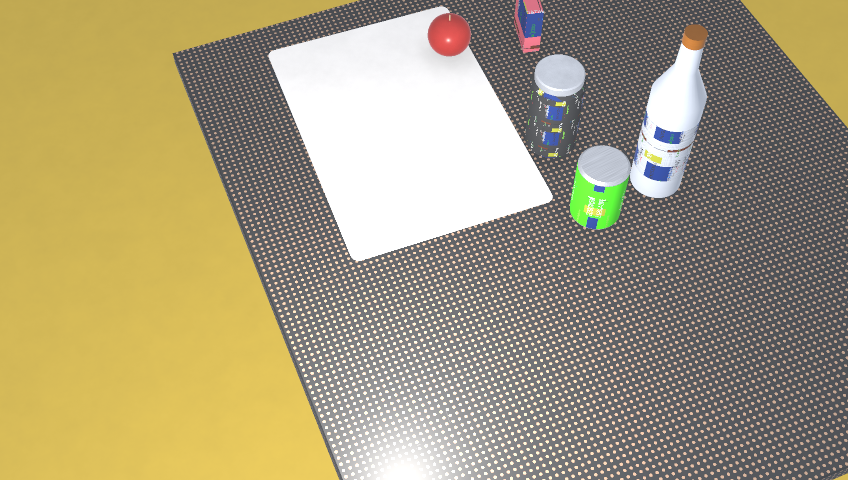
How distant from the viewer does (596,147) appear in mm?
1543

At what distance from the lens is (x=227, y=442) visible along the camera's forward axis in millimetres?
2089

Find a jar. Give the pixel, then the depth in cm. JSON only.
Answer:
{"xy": [555, 106], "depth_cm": 157.2}

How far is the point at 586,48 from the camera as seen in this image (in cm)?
180.9

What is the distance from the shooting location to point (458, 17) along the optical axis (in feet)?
5.777

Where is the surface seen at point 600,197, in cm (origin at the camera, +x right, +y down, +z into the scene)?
(24.7, -5.9, 152.9)

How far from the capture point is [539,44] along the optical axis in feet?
5.879

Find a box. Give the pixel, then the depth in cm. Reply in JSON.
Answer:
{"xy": [529, 24], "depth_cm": 175.1}

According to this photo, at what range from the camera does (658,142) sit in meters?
1.535

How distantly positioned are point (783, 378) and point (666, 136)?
36.3cm

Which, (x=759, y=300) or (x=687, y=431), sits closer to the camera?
(x=687, y=431)

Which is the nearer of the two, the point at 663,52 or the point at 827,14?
the point at 663,52

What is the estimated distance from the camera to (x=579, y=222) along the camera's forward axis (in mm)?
1594

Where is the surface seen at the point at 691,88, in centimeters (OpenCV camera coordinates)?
(35.7, -20.2, 145.9)

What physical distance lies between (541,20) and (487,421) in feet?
2.231

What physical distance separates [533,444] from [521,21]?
726 millimetres

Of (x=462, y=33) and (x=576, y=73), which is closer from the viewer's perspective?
(x=576, y=73)

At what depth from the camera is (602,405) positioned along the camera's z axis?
56.44 inches

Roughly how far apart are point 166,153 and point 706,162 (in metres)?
1.316
